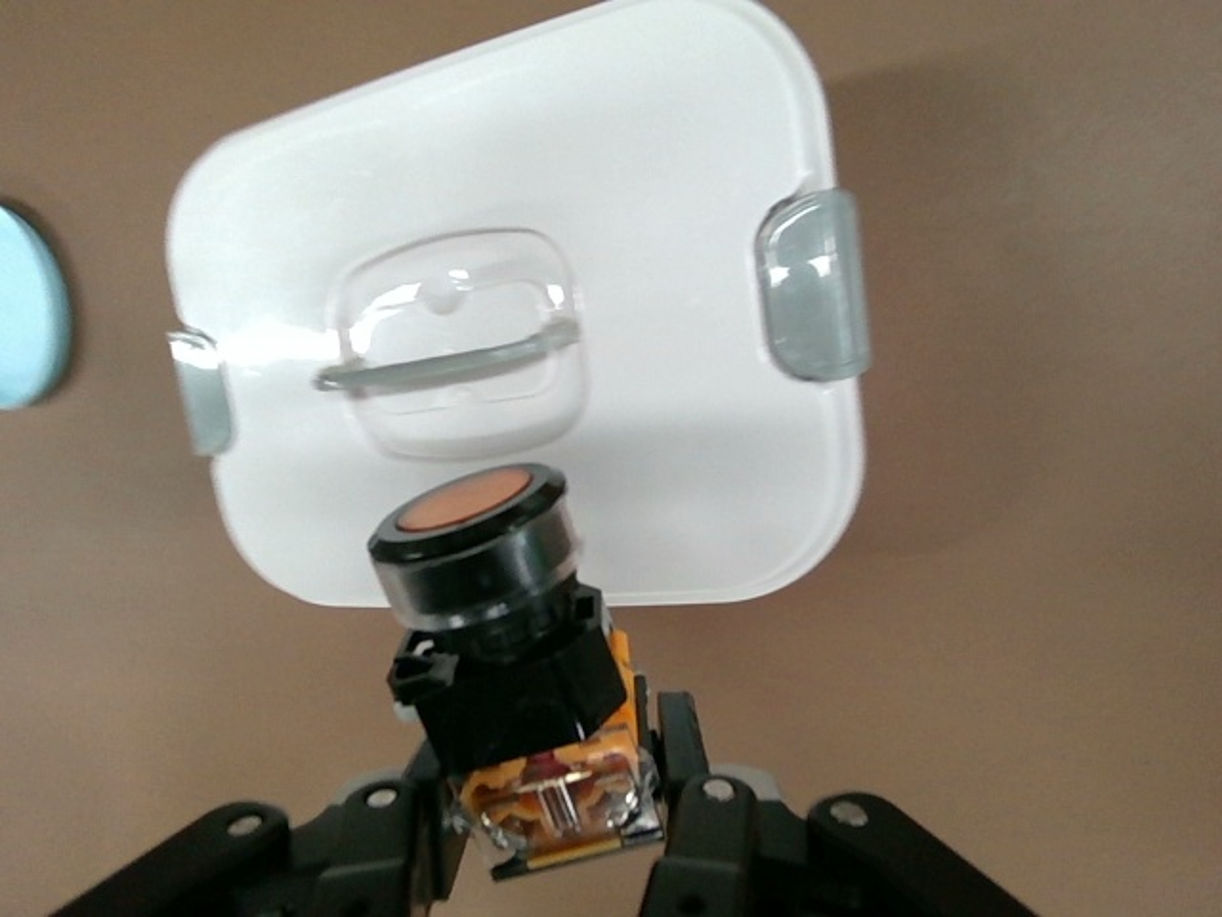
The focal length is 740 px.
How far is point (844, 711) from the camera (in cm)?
44.8
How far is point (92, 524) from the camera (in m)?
0.676
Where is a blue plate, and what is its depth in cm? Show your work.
Pixel: (35, 319)
Opposite edges: (35, 232), (35, 400)
Apparent size = 400 - 232 = 168 px
Real size ≈ 14.6 cm
Depth = focal length * real size / apparent size = 740 * 14.6 / 168 = 64.3 cm
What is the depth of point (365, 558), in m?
0.363
